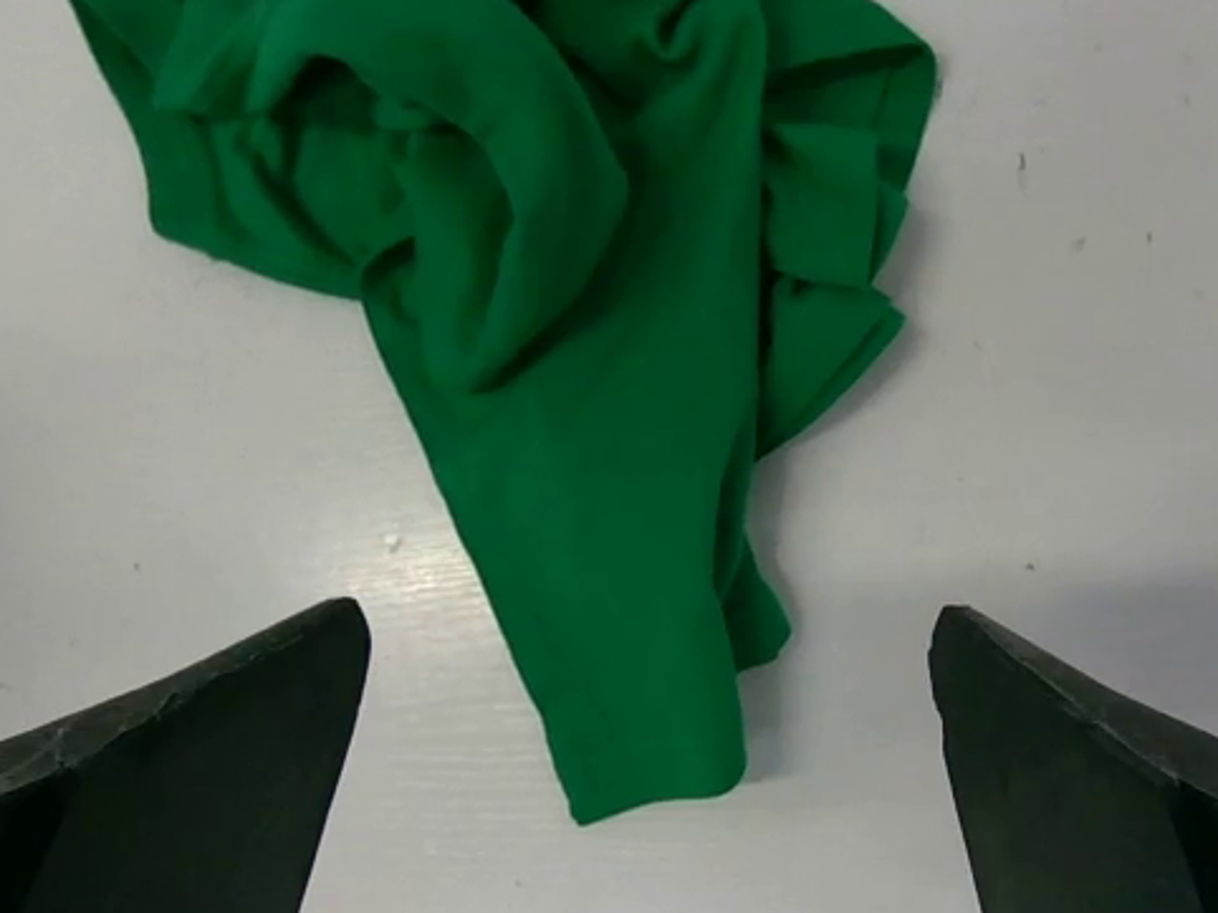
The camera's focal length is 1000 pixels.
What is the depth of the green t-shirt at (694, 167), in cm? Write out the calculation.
Physical size ≈ 19.5 cm
Endpoints: (392, 383), (898, 22)
Apparent size = √((898 - 392)² + (383 - 22)²) = 622 px
Depth = focal length · physical size / apparent size = 1000 · 19.5 / 622 = 31.4 cm
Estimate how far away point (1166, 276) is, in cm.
29.3
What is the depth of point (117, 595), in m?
0.369
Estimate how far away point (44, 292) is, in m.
0.382
